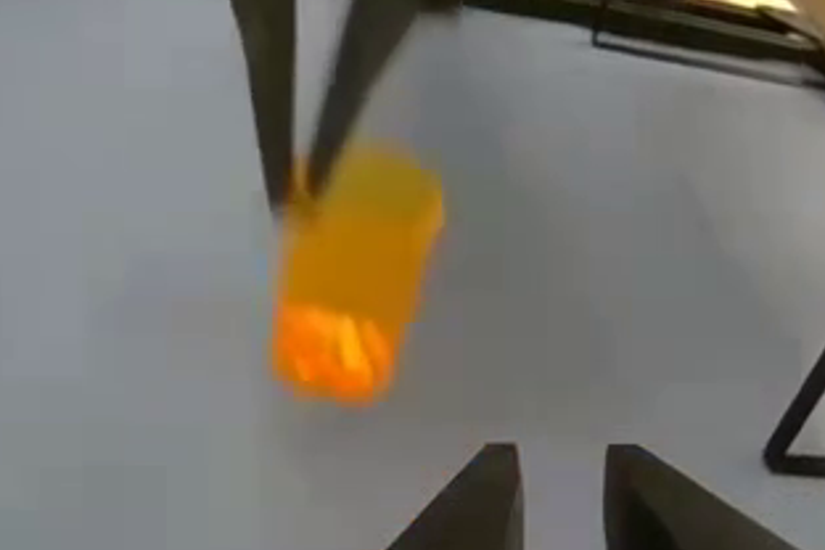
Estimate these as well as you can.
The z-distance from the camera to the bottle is 23.8 cm.
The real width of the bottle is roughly 3.9 cm.
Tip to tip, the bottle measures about 7.3 cm.
